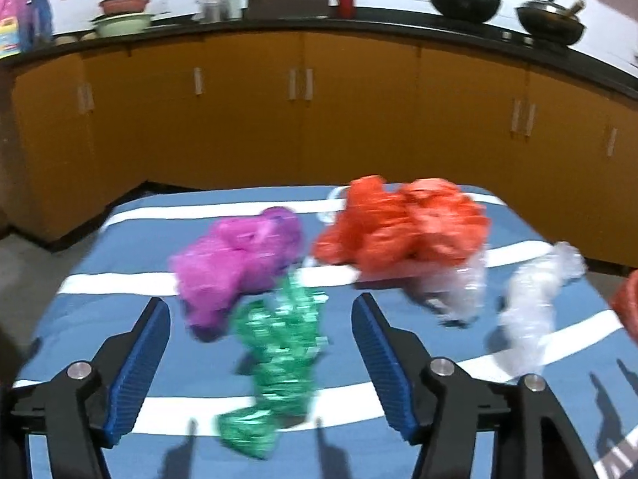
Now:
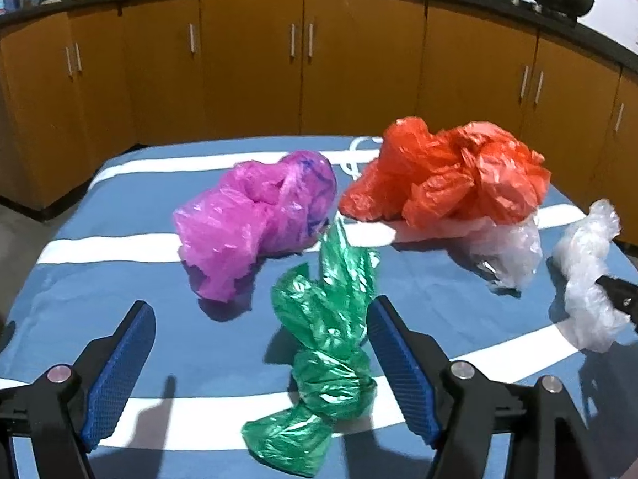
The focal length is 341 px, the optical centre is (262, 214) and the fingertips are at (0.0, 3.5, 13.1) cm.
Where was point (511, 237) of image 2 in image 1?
[456, 277]
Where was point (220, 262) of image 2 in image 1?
[202, 297]
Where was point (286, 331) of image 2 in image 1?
[251, 350]
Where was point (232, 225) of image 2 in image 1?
[214, 268]
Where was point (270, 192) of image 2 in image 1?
[246, 243]
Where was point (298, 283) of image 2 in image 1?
[258, 313]
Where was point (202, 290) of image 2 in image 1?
[190, 319]
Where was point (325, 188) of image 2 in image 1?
[293, 238]
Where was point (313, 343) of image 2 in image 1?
[266, 358]
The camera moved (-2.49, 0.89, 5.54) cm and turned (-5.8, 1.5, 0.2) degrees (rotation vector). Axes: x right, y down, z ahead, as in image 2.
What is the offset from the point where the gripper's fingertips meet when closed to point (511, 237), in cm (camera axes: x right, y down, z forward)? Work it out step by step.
Match in image 1: (456, 277)
Lens distortion: too large to triangulate
Estimated depth ≈ 18.2 cm
Right of the camera ≈ 16.6 cm
Down from the camera ≈ 1.6 cm
Offset = (right, down, depth) − fingertips = (16.6, 1.6, 18.2) − (0.0, 3.5, 13.1) = (16.6, -1.9, 5.1) cm
Between the fingers? no
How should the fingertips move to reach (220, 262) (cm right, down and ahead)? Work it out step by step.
Match in image 1: (202, 297)
Lens distortion: small
Corrected for the turn = (202, 297) rotated by (5.8, -1.5, -0.2) degrees = (194, 262)
Parallax in x = 194 − 220 = -26 px
Pixels from centre = 194 − 262 = -68 px
Depth = (focal length × move right − pixels from centre × move ahead) ÷ parallax = (341 × (-2.49) − (-68) × 5.54) ÷ (-26) = (-849.09 − (-376.72)) ÷ (-26) = -472.37 ÷ (-26) = 18.2 cm
Right of the camera = (x − centre x) × depth ÷ focal length = (220 − 262) × 18.2 ÷ 341 = -2.2 cm
Down from the camera = (y − centre y) × depth ÷ focal length = (262 − 214) × 18.2 ÷ 341 = 2.6 cm
Offset = (right, down, depth) − fingertips = (-2.2, 2.6, 18.2) − (0.0, 3.5, 13.1) = (-2.2, -0.9, 5.1) cm
Between the fingers? no
